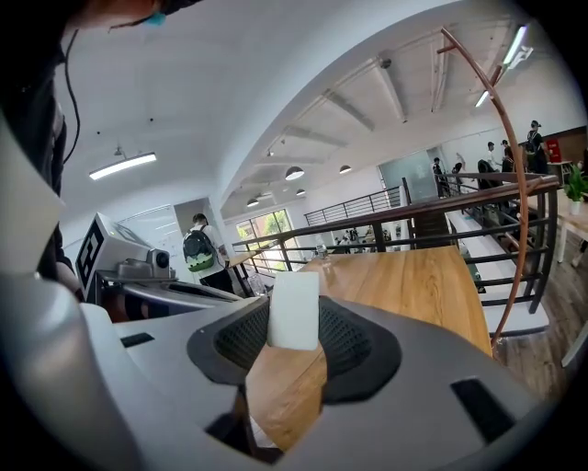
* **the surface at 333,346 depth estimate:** 8.3 cm.
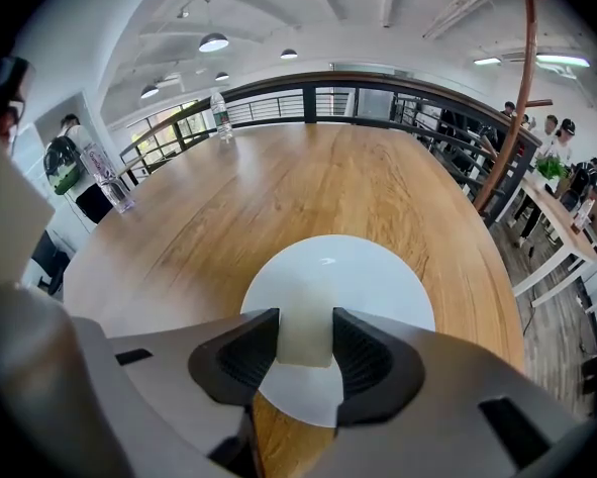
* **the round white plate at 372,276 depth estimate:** 11.3 cm.
